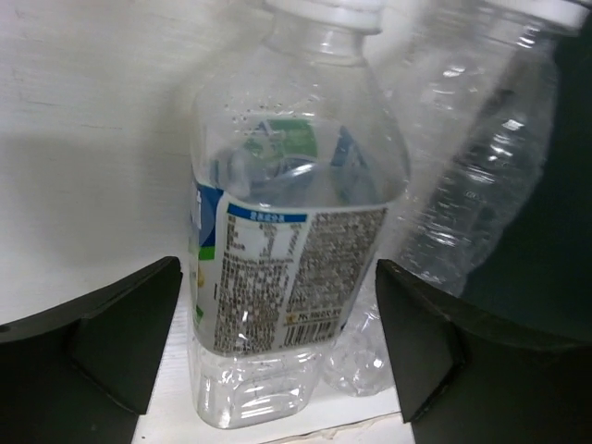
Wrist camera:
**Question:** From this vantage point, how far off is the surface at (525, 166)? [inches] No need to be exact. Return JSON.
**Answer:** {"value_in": 5}

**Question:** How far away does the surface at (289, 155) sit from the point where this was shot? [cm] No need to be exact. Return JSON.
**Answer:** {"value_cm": 9}

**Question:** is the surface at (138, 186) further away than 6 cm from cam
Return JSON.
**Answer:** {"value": true}

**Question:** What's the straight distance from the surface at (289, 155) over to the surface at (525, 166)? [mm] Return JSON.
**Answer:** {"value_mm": 93}

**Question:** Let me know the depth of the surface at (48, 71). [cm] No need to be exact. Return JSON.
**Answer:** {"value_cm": 11}

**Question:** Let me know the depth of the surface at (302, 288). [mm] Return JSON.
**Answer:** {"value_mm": 119}

